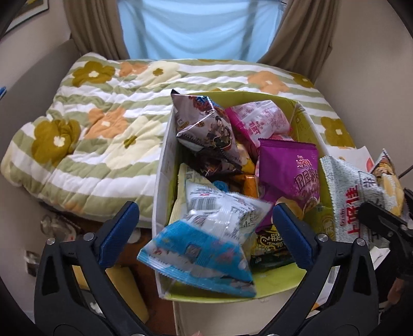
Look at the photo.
Pixel [201, 164] appears at a camera distance of 23.8 cm.
Pixel [144, 76] appears at a camera distance of 79.9 cm.
The green cardboard box near [304, 122] appears at a camera distance of 25.9 cm.
The flowery bed quilt near [103, 124] appears at a camera distance of 60.2 cm.
